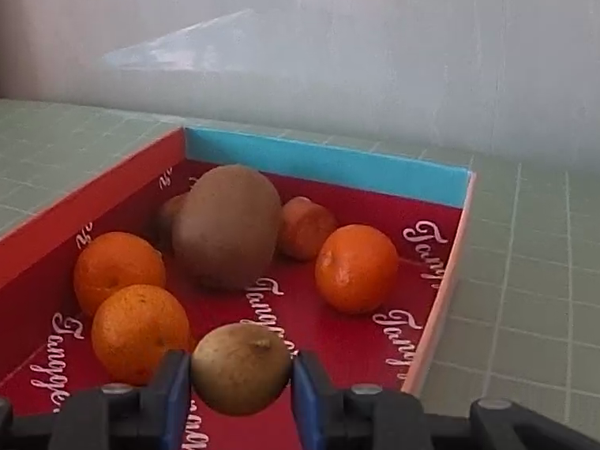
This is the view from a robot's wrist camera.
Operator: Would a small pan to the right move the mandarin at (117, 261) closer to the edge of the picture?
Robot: Yes.
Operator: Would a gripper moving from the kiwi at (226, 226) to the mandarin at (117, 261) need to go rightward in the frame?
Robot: No.
